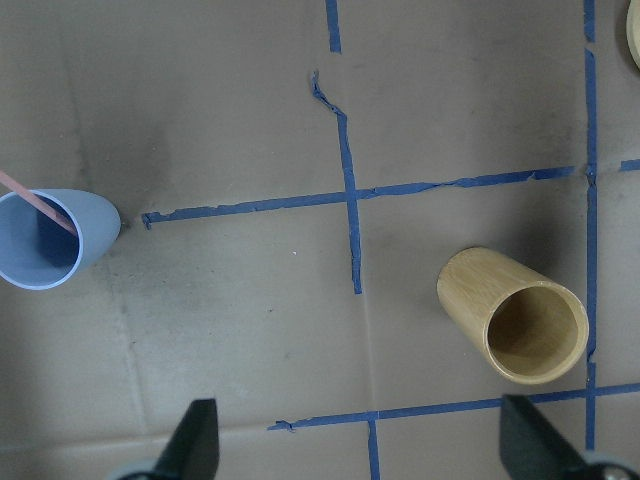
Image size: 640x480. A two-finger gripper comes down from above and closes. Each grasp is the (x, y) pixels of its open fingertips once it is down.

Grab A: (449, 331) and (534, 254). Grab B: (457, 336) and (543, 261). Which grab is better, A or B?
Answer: B

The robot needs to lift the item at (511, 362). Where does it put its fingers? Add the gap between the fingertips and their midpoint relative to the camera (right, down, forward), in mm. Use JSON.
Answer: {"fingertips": [[480, 359], [560, 278]], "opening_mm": 90, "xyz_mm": [155, 67, 370]}

